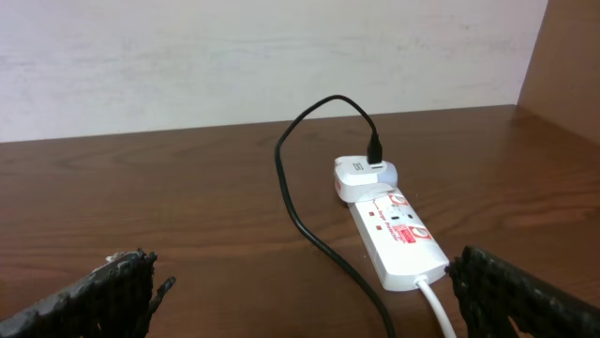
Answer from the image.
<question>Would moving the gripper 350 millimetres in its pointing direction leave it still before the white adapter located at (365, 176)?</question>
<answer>no</answer>
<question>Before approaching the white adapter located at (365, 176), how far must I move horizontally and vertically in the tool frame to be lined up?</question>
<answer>right: 75 millimetres, down: 82 millimetres</answer>
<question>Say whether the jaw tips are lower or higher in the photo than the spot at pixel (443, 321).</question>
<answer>higher</answer>
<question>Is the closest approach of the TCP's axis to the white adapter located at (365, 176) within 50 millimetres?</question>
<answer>no</answer>
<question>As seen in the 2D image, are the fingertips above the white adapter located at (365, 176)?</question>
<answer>no</answer>
